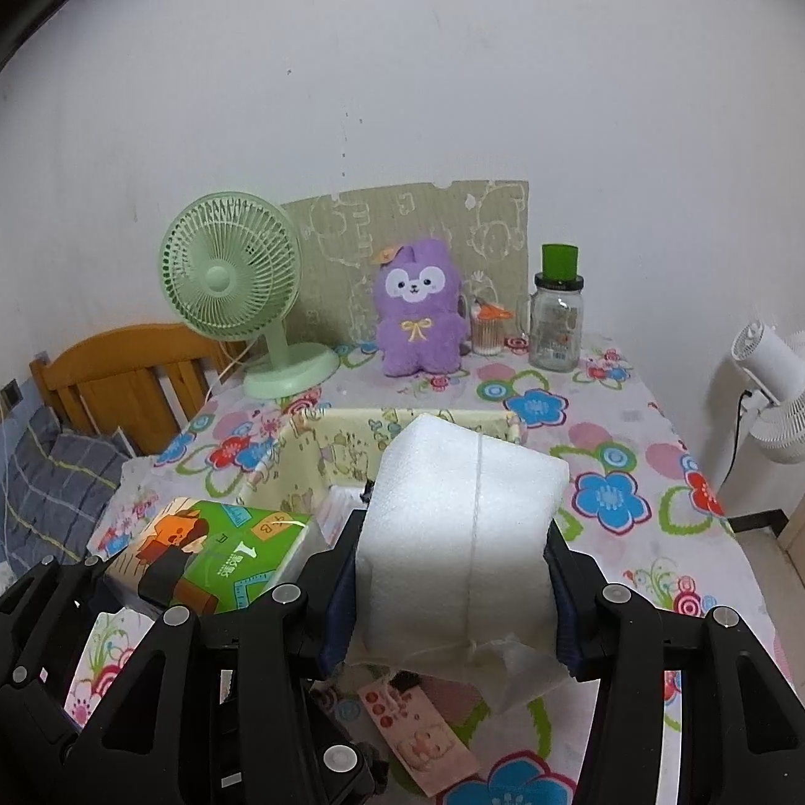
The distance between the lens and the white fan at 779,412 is 51 cm.
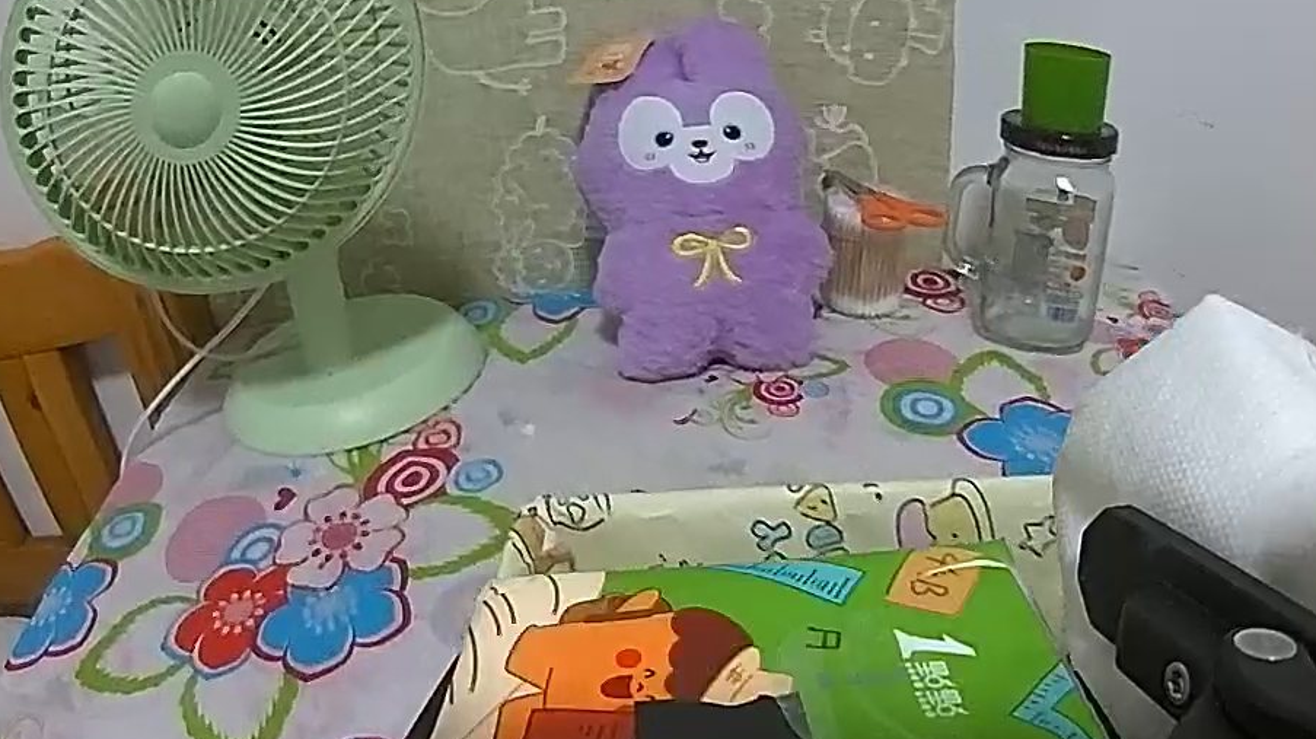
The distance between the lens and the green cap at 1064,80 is 45 cm.
